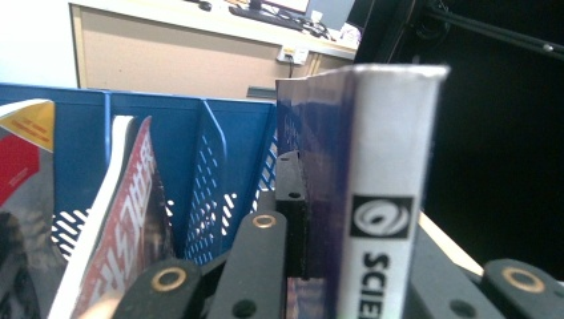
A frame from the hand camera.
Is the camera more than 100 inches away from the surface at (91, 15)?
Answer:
no
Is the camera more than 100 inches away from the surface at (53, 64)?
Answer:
no
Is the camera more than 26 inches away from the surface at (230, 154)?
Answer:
no
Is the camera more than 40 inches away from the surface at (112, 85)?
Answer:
yes
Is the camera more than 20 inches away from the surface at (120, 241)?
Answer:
no
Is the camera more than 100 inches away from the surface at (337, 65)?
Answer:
no
